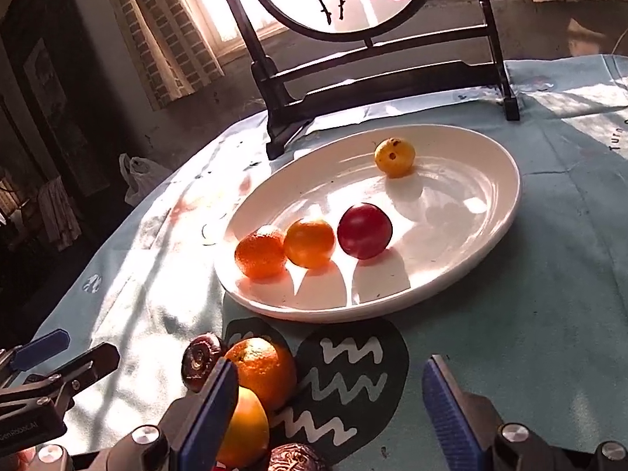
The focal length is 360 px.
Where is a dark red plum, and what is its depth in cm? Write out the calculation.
Location: (364, 230)
Edges: (350, 255), (378, 207)
Span in the image = √((378 - 350)² + (255 - 207)²) = 56 px
True span ≈ 3.9 cm
Distance from the camera = focal length × true span / span in the image = 360 × 3.9 / 56 = 25.1 cm
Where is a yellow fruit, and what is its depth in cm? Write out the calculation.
Location: (394, 157)
Edges: (374, 158), (415, 158)
Span in the image = 415 - 374 = 41 px
True span ≈ 3.9 cm
Distance from the camera = focal length × true span / span in the image = 360 × 3.9 / 41 = 34.2 cm
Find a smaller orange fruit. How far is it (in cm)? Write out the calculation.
Location: (310, 242)
Edges: (284, 248), (335, 242)
Span in the image = √((335 - 284)² + (248 - 242)²) = 51 px
True span ≈ 3.8 cm
Distance from the camera = focal length × true span / span in the image = 360 × 3.8 / 51 = 26.8 cm
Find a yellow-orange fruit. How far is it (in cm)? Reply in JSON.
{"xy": [244, 429], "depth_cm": 15.6}
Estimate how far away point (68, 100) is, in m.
1.170
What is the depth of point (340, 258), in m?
0.272
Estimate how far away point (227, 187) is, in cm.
46.8
